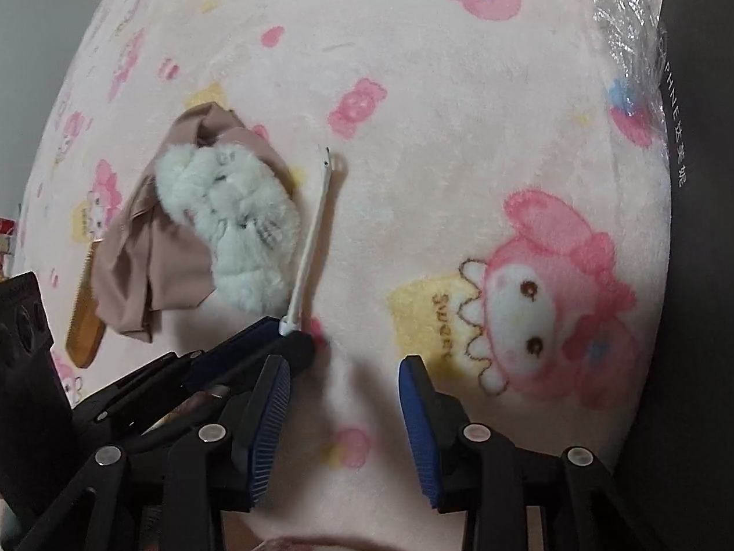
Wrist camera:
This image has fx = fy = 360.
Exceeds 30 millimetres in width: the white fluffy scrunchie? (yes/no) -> yes
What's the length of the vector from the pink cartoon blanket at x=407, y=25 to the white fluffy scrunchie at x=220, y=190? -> 129 millimetres
